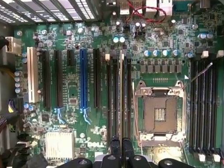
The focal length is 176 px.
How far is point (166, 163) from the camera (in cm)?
10.1
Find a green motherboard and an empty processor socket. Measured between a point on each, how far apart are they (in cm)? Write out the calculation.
Green motherboard: at (70, 94), depth ~ 28.1 cm
Empty processor socket: at (159, 114), depth ~ 26.7 cm
Difference across the image ~ 14.2 cm
Depth difference = 28.1 - 26.7 = 1.4 cm
Distance = sqrt(difference across the image**2 + depth difference**2) = sqrt(14.2**2 + 1.4**2) = 14.3 cm
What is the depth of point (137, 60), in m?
0.27
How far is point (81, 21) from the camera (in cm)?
26.9
